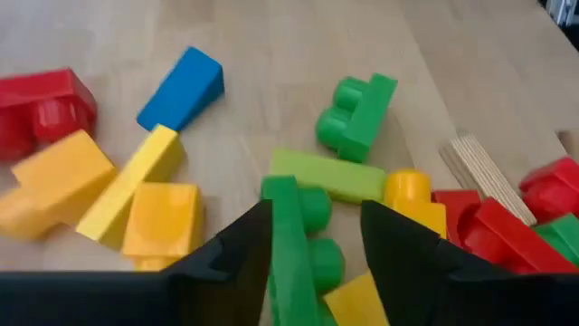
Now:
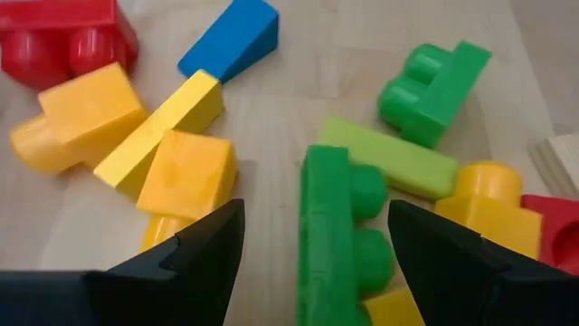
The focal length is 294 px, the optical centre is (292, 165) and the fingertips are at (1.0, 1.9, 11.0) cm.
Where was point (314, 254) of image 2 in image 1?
[278, 266]
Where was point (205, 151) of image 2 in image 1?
[176, 196]
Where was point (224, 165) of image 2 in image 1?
[193, 204]
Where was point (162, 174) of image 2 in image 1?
[141, 221]
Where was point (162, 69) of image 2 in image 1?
[122, 124]
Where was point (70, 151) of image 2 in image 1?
[48, 215]
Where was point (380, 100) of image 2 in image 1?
[317, 128]
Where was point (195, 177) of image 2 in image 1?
[170, 220]
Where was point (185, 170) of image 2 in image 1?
[160, 215]
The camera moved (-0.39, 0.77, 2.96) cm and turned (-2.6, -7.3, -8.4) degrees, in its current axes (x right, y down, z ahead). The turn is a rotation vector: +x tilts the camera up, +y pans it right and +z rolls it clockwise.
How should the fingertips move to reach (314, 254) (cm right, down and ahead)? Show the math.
Same point in image 1: (278, 266)
Lens distortion: small
Corrected for the turn = (278, 266) rotated by (2.6, 7.3, 8.4) degrees = (302, 251)
Parallax in x = 302 - 314 = -12 px
Pixels from centre = 302 - 292 = 10 px
Depth = (focal length * move right - pixels from centre * move ahead) / parallax = (294 * (-0.39) - 10 * 2.96) / (-12) = (-114.66 - 29.6) / (-12) = -144.26 / (-12) = 12.0 cm
Right of the camera = (x - centre x) * depth / focal length = (314 - 292) * 12.0 / 294 = 0.9 cm
Down from the camera = (y - centre y) * depth / focal length = (254 - 165) * 12.0 / 294 = 3.6 cm
Offset = (right, down, depth) - fingertips = (0.9, 3.6, 12.0) - (1.0, 1.9, 11.0) = (-0.1, 1.7, 1.0) cm
Between the fingers? no
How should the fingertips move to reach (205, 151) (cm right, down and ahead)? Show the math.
Same point in image 1: (176, 196)
Lens distortion: small
Corrected for the turn = (176, 196) rotated by (2.6, 7.3, 8.4) degrees = (215, 168)
Parallax in y = 168 - 151 = 17 px
Pixels from centre = 168 - 165 = 3 px
Depth = (focal length * move down - pixels from centre * move ahead) / parallax = (294 * 0.77 - 3 * 2.96) / 17 = (226.38 - 8.88) / 17 = 217.5 / 17 = 12.8 cm
Right of the camera = (x - centre x) * depth / focal length = (205 - 292) * 12.8 / 294 = -3.8 cm
Down from the camera = (y - centre y) * depth / focal length = (151 - 165) * 12.8 / 294 = -0.6 cm
Offset = (right, down, depth) - fingertips = (-3.8, -0.6, 12.8) - (1.0, 1.9, 11.0) = (-4.8, -2.5, 1.8) cm
Between the fingers? no
